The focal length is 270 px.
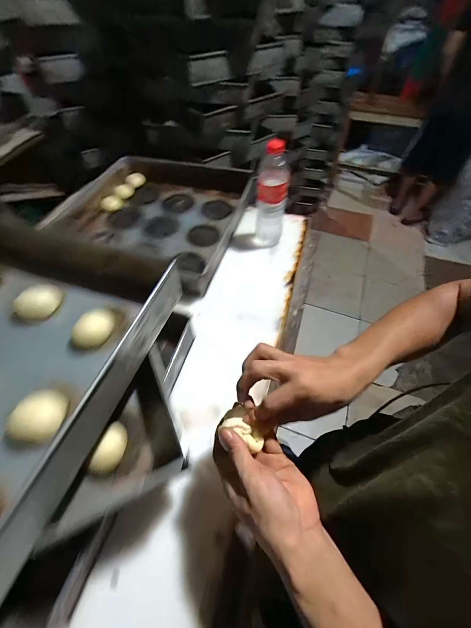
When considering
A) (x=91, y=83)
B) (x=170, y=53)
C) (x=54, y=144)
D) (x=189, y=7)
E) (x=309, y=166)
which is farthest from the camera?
(x=309, y=166)

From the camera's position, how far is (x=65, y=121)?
1.10 metres

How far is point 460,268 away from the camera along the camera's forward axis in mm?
1851

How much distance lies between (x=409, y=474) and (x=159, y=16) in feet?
3.95

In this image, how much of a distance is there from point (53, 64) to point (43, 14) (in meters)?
0.17

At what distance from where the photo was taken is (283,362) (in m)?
0.29

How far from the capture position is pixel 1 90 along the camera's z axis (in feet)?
3.92

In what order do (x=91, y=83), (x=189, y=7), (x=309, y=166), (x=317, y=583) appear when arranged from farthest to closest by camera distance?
(x=309, y=166)
(x=91, y=83)
(x=189, y=7)
(x=317, y=583)

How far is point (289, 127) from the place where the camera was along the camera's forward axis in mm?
1462

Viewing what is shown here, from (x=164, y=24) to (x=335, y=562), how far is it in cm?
125.1

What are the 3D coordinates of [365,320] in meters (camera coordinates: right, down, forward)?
(0.767, 0.041, 1.619)

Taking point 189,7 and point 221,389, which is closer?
point 221,389

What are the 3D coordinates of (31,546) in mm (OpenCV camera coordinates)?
(-174, 198, 234)

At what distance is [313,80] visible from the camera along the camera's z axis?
4.711ft

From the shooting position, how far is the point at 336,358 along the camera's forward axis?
0.31m

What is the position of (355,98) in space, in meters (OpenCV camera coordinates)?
(0.838, -1.509, 1.921)

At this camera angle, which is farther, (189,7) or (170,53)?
(170,53)

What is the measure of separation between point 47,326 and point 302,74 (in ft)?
5.17

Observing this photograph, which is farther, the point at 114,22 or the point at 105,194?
the point at 114,22

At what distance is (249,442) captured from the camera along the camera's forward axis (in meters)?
0.29

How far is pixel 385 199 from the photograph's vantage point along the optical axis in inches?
87.71

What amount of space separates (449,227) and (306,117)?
129.6cm

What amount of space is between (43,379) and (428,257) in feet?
7.64
